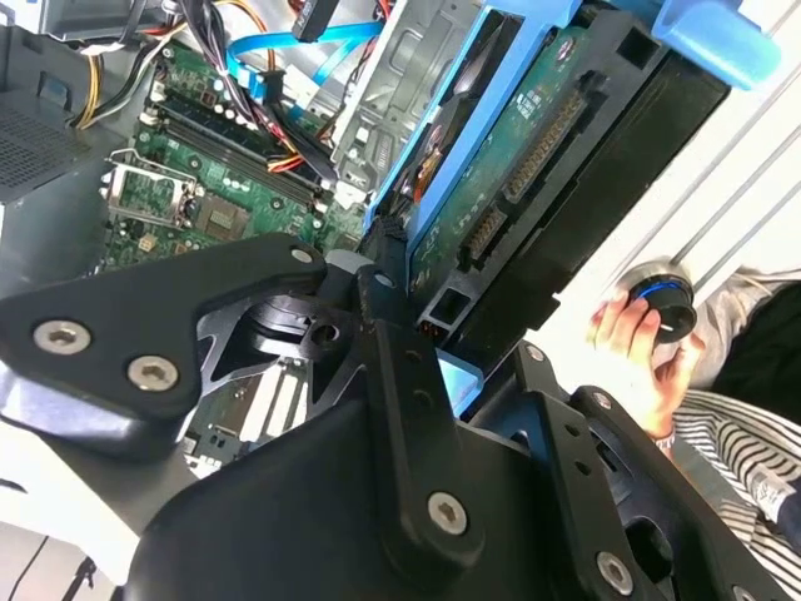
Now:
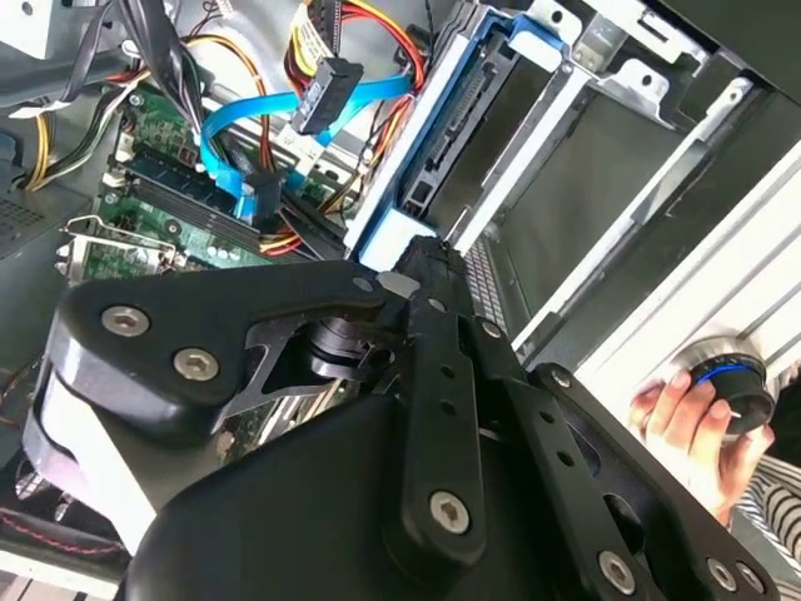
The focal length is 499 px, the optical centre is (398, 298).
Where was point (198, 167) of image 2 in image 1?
[217, 108]
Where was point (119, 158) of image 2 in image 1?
[154, 99]
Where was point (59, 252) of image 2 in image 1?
[103, 178]
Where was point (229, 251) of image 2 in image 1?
[241, 182]
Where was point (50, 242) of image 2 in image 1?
[96, 169]
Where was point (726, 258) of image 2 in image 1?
[655, 191]
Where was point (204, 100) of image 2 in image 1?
hidden
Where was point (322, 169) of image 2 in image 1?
[317, 113]
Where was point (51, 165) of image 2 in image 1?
[97, 108]
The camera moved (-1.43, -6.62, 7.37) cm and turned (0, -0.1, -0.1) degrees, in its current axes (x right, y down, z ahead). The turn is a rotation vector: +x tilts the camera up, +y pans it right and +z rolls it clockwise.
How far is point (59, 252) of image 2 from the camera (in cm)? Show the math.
Same point in image 1: (103, 178)
Lens distortion: small
With the camera's turn undone = (103, 178) rotated by (0, 0.1, 0.1) degrees = (104, 178)
Parallax in y = 178 - 252 = -74 px
Pixels from centre = 178 - 298 = -120 px
Depth = (focal length × move down - pixels from centre × move ahead) / parallax = (499 × (-6.62) - (-120) × 7.37) / (-74) = (-3303.38 - (-884.4)) / (-74) = -2418.98 / (-74) = 32.7 cm
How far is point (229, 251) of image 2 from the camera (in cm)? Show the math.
Same point in image 1: (241, 182)
Lens distortion: small
With the camera's turn undone = (241, 182) rotated by (0, 0.1, 0.1) degrees = (242, 182)
Parallax in y = 182 - 251 = -69 px
Pixels from centre = 182 - 298 = -116 px
Depth = (focal length × move down - pixels from centre × move ahead) / parallax = (499 × (-6.62) - (-116) × 7.37) / (-69) = (-3303.38 - (-854.92)) / (-69) = -2448.46 / (-69) = 35.5 cm
